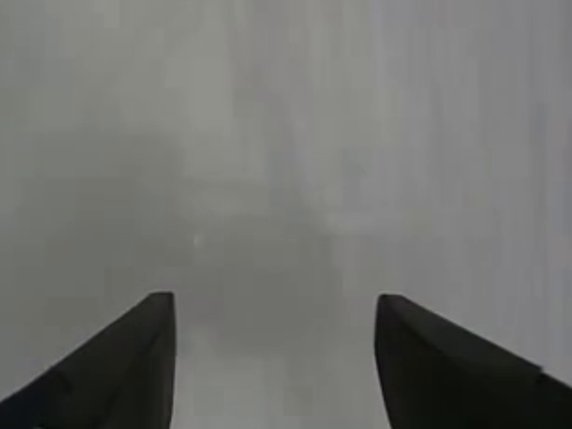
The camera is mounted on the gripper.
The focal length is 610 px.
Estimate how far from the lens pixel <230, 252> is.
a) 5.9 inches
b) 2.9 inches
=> a
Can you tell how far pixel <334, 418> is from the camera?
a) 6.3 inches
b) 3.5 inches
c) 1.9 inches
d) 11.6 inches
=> a
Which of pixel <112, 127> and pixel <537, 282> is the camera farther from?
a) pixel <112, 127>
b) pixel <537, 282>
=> b
